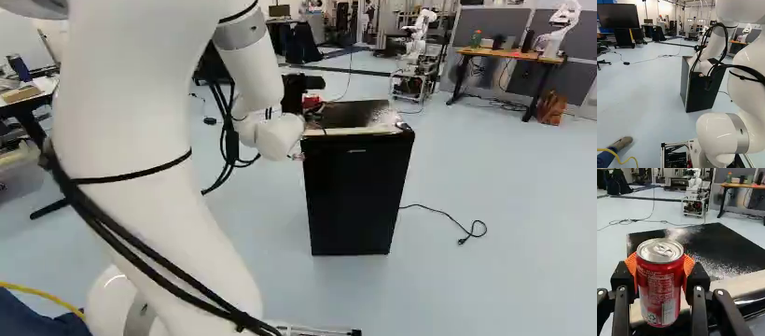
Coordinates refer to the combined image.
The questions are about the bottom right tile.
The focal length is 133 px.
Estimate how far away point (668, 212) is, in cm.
344.5
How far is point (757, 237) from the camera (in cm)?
223.4
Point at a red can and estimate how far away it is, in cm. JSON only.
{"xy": [659, 289], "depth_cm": 14.7}
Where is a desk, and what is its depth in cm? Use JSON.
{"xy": [750, 187], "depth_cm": 259.5}
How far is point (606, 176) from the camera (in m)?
6.011
